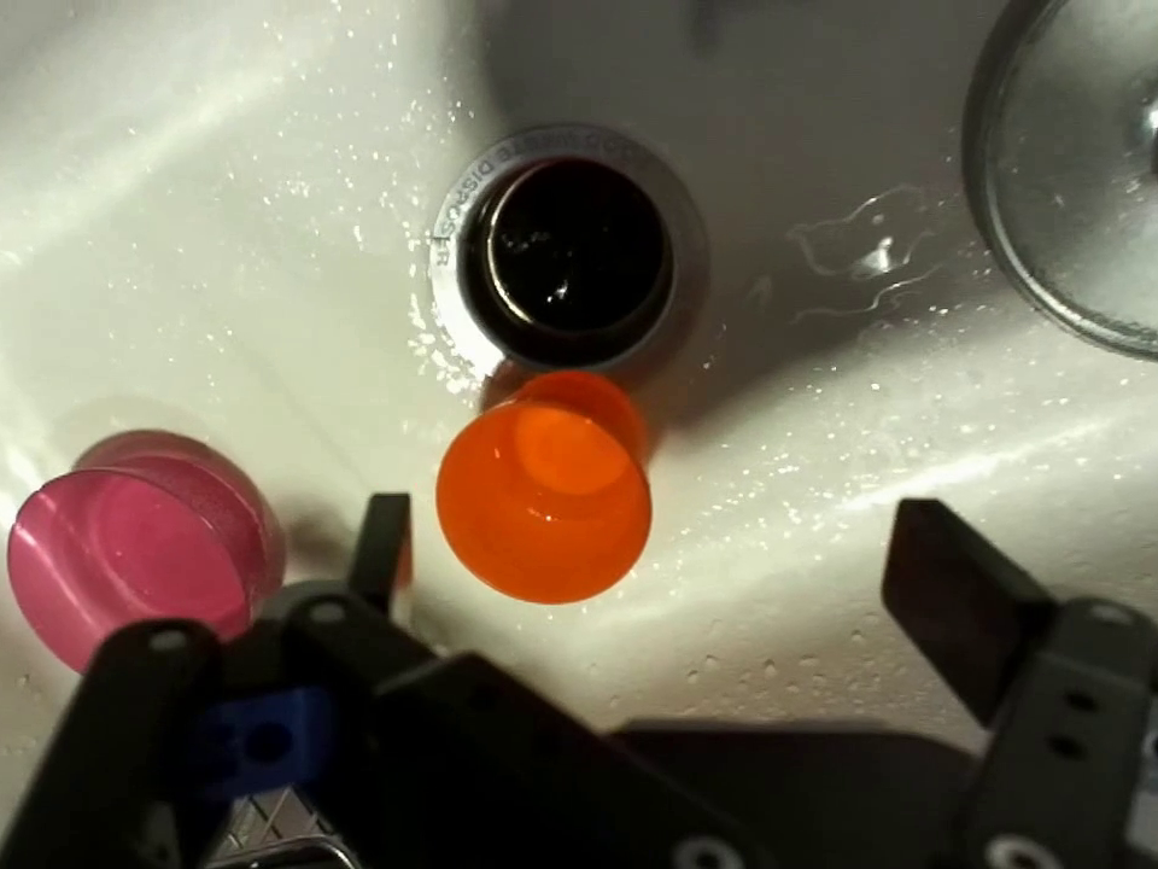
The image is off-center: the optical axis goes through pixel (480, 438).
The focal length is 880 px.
With the camera at the origin and axes x right, y down, z forward, what are the coordinates of the drain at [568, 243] in mm? (35, -80, 361)
